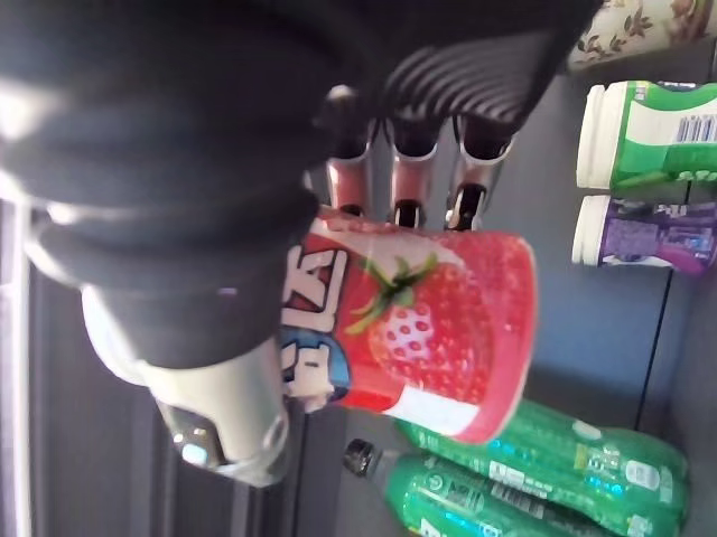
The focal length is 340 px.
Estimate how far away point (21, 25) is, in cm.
3.3
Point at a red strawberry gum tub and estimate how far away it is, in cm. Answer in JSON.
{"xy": [409, 324], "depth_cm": 9.4}
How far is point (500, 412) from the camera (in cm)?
9.3
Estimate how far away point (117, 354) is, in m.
0.064
